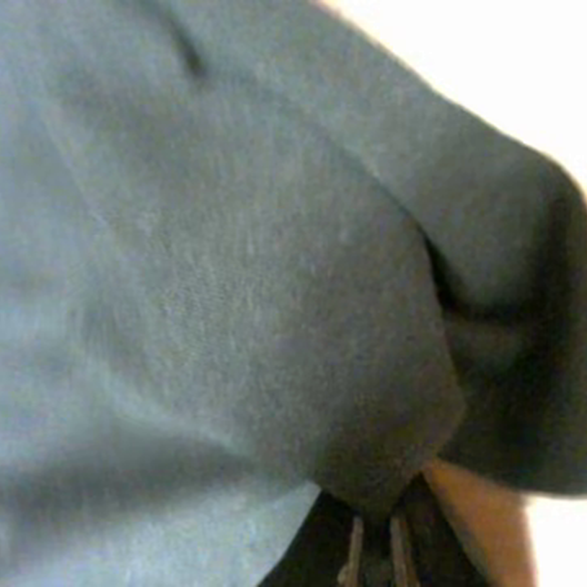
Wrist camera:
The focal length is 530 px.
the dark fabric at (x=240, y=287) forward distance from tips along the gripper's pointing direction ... 5 centimeters
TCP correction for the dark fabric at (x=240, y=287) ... left: 3 centimeters / up: 2 centimeters
